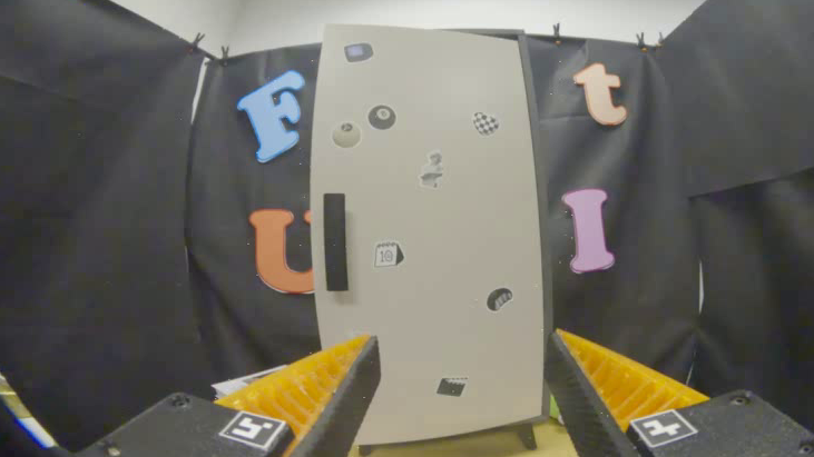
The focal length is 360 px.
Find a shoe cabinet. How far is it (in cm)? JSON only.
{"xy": [431, 237], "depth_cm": 49.1}
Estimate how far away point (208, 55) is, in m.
1.077
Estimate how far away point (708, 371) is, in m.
0.855
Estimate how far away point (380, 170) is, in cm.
48.7
